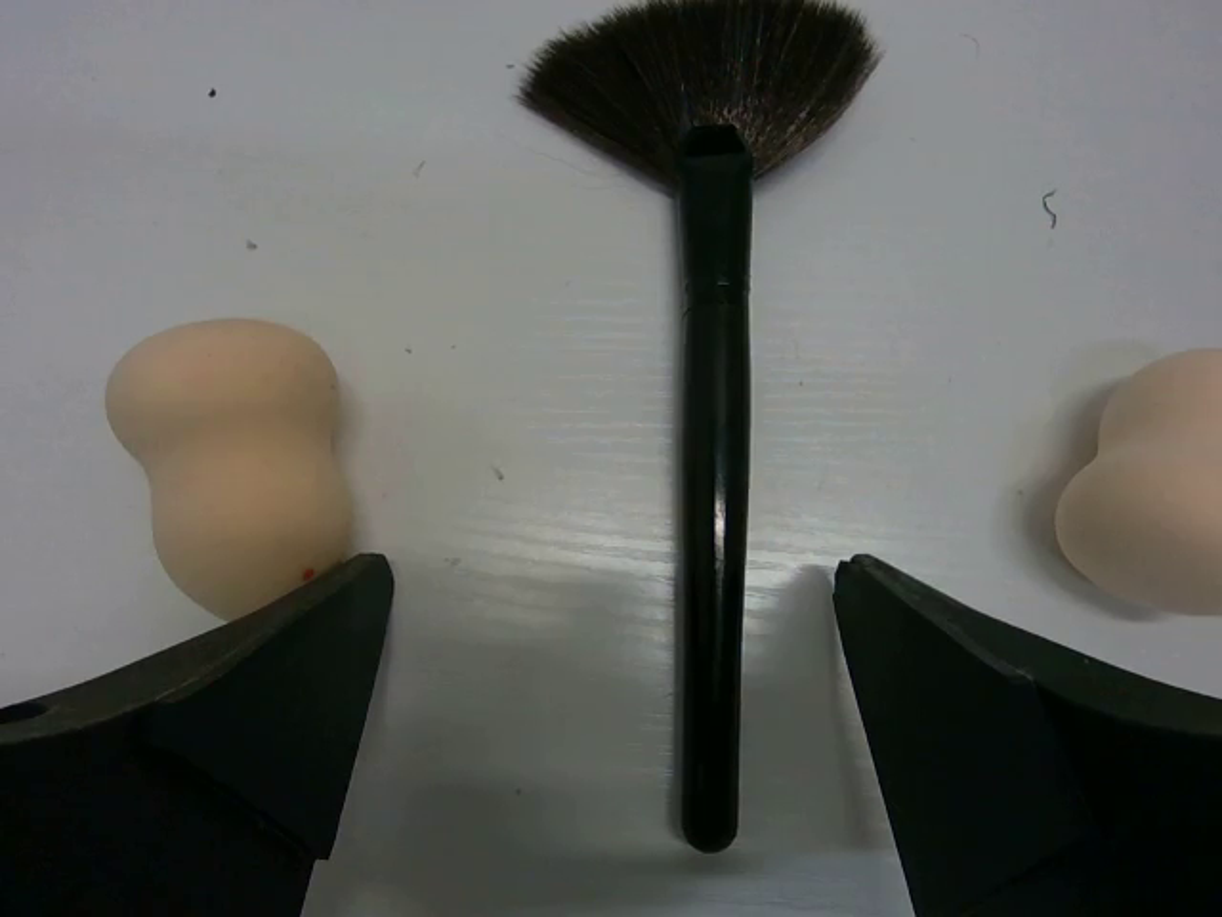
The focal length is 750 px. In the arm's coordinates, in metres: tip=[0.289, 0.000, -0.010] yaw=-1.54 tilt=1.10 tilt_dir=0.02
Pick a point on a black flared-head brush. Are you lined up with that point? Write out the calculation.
Black flared-head brush: at (701, 94)
Spot straight below the gripper: (610, 579)
Offset right in the picture ~ 0.020 m
Offset up in the picture ~ 0.107 m
Picture right, in the arm's axes = (cos(yaw), sin(yaw)) = (cos(-1.54), sin(-1.54)) = (0.031, -1.000)
Picture up, in the arm's axes = (-sin(yaw), cos(yaw)) = (1.000, 0.031)
Move = offset right * picture right + offset up * picture up = 0.020 * (0.031, -1.000) + 0.107 * (1.000, 0.031) = (0.108, -0.017) m
Goal = tip + move = (0.289, 0.000) + (0.108, -0.017) = (0.397, -0.017) m
Length of the move = sqrt(0.108**2 + (-0.017)**2) = 0.109 m
Lined up (within 0.02 m)? 0.109 >= 0.02, so no
